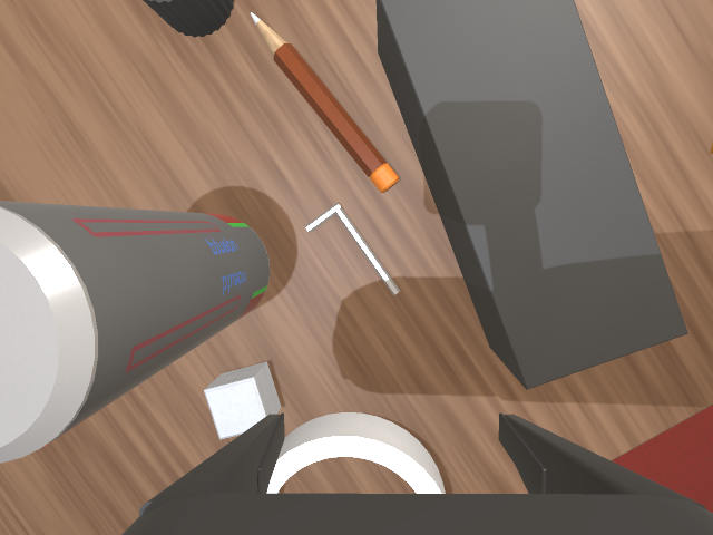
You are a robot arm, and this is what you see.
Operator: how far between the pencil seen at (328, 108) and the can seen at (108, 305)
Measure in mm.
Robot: 137
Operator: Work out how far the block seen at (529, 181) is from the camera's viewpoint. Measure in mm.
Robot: 146
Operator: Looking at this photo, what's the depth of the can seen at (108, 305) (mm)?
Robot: 86
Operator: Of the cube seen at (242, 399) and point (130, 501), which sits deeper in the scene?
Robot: point (130, 501)
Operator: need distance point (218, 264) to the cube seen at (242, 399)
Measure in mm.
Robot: 77
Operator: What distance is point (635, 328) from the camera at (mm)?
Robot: 148
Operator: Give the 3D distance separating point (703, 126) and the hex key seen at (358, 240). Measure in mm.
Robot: 164
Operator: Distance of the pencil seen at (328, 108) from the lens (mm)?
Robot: 191
